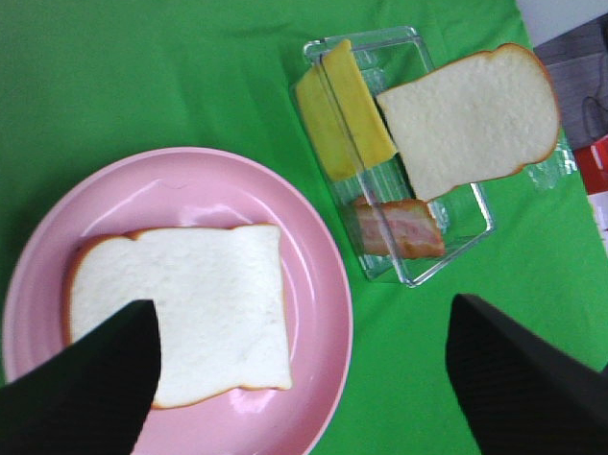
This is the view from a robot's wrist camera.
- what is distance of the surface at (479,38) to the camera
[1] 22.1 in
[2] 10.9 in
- [1] 22.1 in
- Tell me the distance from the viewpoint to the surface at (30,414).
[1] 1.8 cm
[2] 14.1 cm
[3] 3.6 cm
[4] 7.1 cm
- [4] 7.1 cm
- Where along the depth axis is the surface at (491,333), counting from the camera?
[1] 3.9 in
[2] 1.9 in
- [1] 3.9 in
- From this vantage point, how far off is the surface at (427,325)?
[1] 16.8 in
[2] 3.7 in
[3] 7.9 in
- [1] 16.8 in
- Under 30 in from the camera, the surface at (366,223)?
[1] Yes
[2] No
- [1] Yes
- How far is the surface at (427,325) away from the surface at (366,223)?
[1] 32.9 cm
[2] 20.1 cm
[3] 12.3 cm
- [3] 12.3 cm
